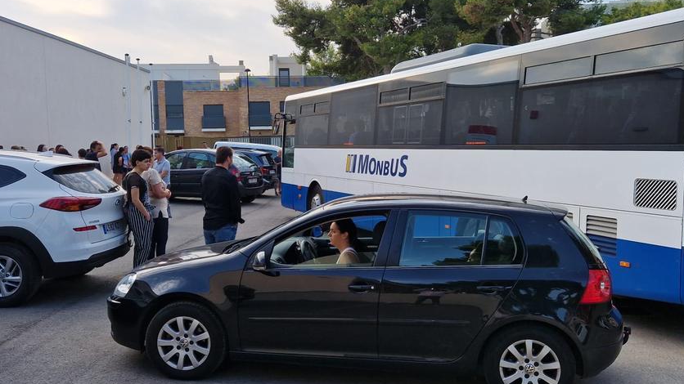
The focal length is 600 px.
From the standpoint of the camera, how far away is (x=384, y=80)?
1073 cm

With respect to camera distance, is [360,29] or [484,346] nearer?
[484,346]

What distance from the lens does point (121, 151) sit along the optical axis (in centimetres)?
1835

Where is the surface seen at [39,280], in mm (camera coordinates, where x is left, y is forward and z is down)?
(3394, 6804, 993)

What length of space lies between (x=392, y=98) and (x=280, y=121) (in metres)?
5.66

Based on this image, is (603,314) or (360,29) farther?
(360,29)

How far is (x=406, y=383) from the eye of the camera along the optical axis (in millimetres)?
4737

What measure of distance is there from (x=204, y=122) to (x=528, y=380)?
46528mm

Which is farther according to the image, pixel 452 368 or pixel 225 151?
pixel 225 151

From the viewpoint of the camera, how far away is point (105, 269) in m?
9.07

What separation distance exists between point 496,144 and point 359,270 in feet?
13.1

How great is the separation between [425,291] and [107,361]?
2.75m

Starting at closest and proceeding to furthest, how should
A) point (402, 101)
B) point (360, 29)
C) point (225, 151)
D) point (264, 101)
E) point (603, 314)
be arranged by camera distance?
point (603, 314), point (225, 151), point (402, 101), point (360, 29), point (264, 101)

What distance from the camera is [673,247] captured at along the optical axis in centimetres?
554

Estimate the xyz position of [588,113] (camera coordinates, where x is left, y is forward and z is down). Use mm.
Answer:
(-2678, 6469, -850)

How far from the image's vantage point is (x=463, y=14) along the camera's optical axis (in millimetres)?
24816

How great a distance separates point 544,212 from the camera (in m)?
4.44

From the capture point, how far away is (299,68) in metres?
63.4

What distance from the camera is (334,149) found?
1262 centimetres

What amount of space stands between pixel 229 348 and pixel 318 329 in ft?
2.40

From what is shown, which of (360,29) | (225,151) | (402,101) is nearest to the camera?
(225,151)

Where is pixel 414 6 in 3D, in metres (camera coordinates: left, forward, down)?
(-3.53, 28.98, -9.05)

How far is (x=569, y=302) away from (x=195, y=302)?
276 cm
